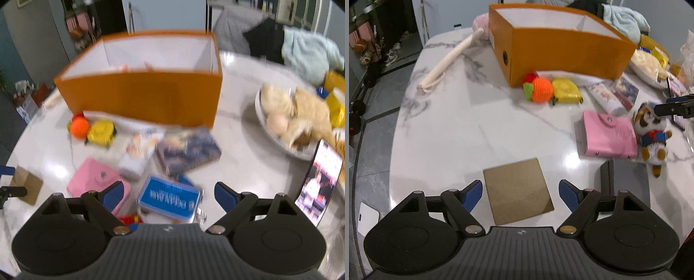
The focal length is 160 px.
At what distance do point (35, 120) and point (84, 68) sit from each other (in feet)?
0.771

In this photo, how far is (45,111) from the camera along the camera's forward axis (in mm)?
372

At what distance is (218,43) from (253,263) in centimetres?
96.0

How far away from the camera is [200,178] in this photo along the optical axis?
0.240 metres

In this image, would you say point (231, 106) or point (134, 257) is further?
point (231, 106)

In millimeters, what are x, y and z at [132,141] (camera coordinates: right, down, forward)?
(-61, -6, 262)

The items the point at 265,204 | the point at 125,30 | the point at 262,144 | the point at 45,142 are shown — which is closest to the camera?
the point at 265,204

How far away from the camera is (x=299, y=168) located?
22.9cm

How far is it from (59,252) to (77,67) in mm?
366

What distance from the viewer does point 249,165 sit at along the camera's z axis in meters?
0.244

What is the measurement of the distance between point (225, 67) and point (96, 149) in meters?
0.405

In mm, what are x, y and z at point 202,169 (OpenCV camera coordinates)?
(52, 38, 248)

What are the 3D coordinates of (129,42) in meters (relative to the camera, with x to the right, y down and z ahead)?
(-0.106, -0.269, 0.354)

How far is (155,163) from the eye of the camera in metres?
0.259

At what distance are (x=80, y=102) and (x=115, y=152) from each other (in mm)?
121

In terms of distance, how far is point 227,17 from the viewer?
641mm

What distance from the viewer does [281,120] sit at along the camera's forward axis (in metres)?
0.228

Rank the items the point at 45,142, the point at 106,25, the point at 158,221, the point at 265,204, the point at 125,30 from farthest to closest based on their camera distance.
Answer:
the point at 125,30, the point at 106,25, the point at 45,142, the point at 158,221, the point at 265,204

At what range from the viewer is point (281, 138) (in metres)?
0.234

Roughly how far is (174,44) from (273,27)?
1.975ft

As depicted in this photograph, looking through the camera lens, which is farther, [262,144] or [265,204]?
[262,144]

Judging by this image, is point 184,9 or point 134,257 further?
point 184,9

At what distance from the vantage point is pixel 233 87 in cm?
36.0
